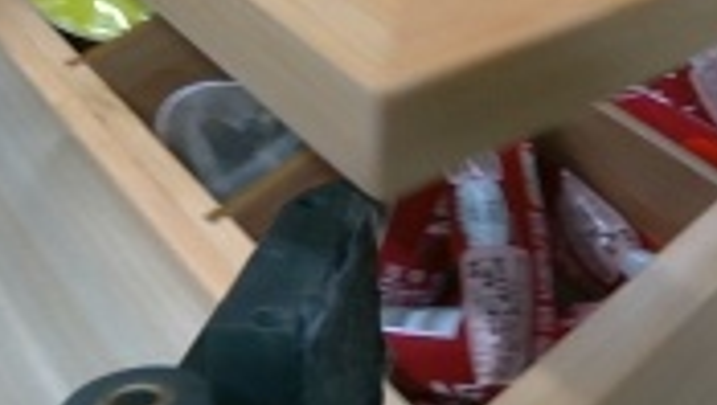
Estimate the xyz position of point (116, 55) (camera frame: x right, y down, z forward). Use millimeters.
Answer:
(-57, -36, 226)

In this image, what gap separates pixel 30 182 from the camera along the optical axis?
1.034 ft

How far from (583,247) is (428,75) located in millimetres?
118

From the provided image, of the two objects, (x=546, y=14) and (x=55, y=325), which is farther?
(x=55, y=325)

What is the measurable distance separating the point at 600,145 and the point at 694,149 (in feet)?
0.07

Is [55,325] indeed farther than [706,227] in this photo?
Yes

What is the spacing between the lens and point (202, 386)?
0.07 m

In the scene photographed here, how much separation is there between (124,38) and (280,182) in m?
0.07

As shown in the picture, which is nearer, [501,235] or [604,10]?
[604,10]

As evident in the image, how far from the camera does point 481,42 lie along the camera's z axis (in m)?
0.09

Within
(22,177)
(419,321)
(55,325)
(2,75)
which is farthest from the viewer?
(2,75)

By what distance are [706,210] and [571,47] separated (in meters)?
0.08

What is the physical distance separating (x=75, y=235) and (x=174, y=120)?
0.310ft

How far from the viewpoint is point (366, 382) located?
87 millimetres

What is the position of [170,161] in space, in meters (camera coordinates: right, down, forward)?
(-0.038, -0.009, 0.191)

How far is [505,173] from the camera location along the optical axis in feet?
0.55

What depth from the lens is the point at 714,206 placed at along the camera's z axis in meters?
0.15

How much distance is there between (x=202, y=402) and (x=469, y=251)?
98 mm

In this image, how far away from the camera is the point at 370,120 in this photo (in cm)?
8.4

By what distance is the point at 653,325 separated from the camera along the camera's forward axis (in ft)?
0.45

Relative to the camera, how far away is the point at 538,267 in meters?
0.16

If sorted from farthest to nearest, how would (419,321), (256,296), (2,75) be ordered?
(2,75), (419,321), (256,296)

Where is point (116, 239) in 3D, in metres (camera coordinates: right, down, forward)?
(-0.072, 0.011, 0.288)
